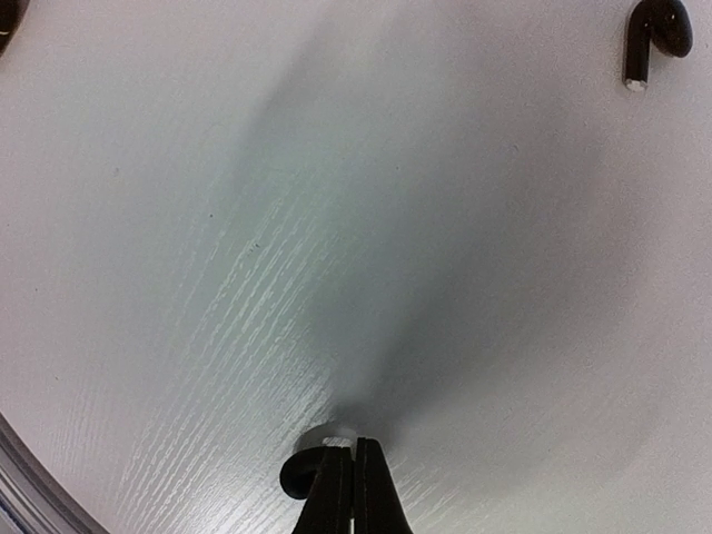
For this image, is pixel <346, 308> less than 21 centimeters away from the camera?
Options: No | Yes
Yes

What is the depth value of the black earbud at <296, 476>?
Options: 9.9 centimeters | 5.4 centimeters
9.9 centimeters

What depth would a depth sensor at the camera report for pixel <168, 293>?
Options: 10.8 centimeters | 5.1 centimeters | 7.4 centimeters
10.8 centimeters

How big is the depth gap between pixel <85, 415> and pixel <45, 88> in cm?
2.1 centimeters

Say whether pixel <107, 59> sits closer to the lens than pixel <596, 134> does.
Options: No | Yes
No

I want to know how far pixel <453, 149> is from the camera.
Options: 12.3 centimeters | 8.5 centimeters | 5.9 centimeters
8.5 centimeters

